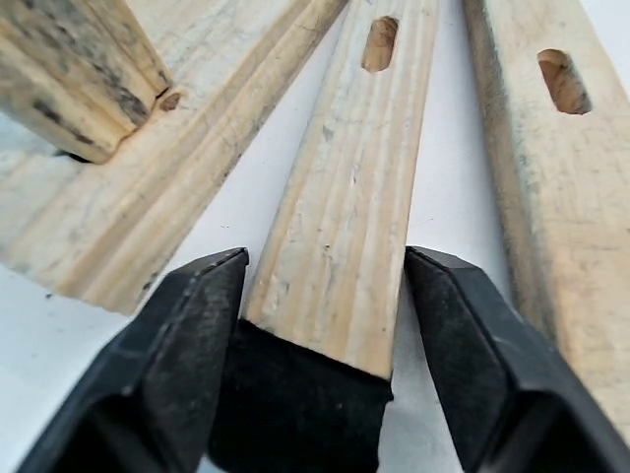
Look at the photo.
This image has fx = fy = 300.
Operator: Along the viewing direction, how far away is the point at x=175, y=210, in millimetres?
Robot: 103 mm, roughly.
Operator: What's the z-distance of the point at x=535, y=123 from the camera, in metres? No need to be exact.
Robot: Looks like 0.10 m.
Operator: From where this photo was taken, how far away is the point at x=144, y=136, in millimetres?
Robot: It's roughly 97 mm from the lens.
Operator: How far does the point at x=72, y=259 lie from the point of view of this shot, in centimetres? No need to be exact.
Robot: It's about 8 cm away.
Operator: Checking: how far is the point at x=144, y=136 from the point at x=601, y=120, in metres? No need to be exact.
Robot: The distance is about 0.15 m.
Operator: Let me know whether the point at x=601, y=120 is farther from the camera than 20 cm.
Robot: no
